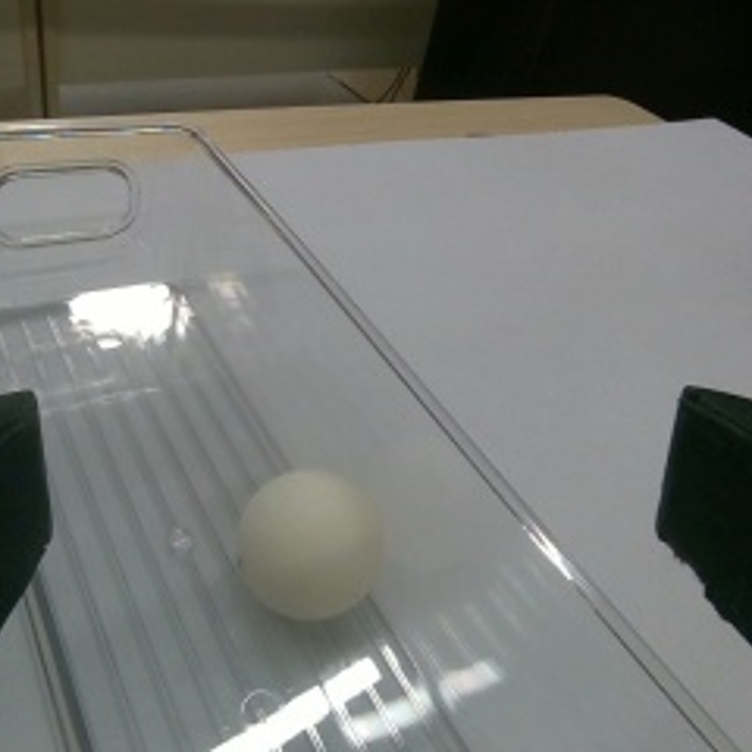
Question: For the white ball at (x=311, y=524) to end up at the tray at (x=145, y=305), does it shift right or left?
Answer: Left.

Question: With the gripper fingers opening to 0.02 m, is the white ball at (x=311, y=524) narrow enough to fit between them? Reply YES or NO.
Answer: NO.

Question: With the white ball at (x=311, y=524) as the fixed target, is the tray at (x=145, y=305) moved down or up in the image?
Answer: Down.

Question: If the robot picked up the tray at (x=145, y=305) and set it down at the white ball at (x=311, y=524), would the object move farther from the camera or closer to the camera?
Answer: Closer.

